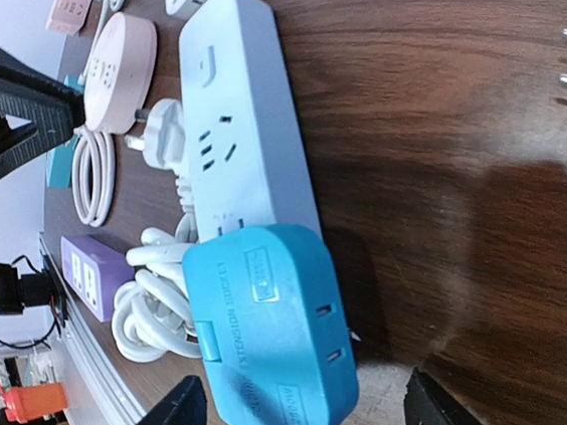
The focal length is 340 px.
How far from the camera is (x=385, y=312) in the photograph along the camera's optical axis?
11.0 cm

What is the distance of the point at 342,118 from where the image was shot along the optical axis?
0.121 meters

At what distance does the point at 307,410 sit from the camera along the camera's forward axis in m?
0.081

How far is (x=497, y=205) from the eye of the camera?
3.35 inches

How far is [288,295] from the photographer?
0.082 m

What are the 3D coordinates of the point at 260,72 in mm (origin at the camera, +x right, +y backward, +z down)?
(-9, -121, -53)

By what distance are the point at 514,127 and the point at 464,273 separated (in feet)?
0.152

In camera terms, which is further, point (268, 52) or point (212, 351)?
point (268, 52)

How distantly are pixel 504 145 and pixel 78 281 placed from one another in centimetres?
33.5

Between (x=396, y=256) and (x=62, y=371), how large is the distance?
0.805 metres

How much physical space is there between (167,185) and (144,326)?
0.092 meters

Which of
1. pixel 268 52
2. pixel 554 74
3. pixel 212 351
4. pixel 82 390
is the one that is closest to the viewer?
pixel 554 74

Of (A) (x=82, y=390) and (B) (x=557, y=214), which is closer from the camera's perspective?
(B) (x=557, y=214)

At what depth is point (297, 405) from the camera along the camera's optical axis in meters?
0.083

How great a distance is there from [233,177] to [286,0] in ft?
0.298

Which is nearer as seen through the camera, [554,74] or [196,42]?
[554,74]

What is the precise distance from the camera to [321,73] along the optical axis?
127 mm

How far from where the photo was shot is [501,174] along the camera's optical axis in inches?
3.31

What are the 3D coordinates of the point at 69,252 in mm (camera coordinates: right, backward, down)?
(-219, -301, 41)

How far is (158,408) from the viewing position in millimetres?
72

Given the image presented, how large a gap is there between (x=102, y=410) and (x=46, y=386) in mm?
478

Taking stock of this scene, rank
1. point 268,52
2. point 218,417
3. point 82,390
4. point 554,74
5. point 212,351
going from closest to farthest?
point 554,74 < point 212,351 < point 268,52 < point 218,417 < point 82,390

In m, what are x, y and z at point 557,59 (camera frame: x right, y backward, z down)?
(0.078, -0.069, -0.044)
